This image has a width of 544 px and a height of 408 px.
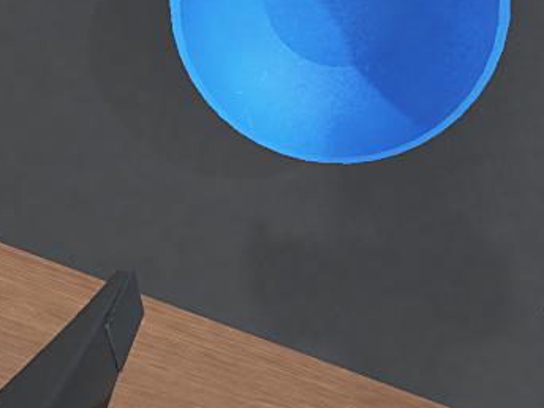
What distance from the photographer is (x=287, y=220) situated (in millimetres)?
271

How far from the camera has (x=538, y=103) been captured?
194 mm

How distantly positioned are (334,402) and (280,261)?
1.825 metres

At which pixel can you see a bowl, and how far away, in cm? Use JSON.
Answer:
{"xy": [340, 0], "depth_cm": 17.3}

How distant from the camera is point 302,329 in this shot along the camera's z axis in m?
0.356

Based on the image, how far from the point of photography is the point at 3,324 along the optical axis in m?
1.819

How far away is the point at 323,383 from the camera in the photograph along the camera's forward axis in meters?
1.828

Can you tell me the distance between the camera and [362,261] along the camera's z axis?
0.946ft

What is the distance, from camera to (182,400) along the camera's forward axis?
213.4cm

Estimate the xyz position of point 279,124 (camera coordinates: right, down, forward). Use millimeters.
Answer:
(3, -32, 192)

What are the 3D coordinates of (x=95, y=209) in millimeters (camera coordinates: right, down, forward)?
(-101, 3, 289)

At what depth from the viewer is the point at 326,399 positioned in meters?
1.929
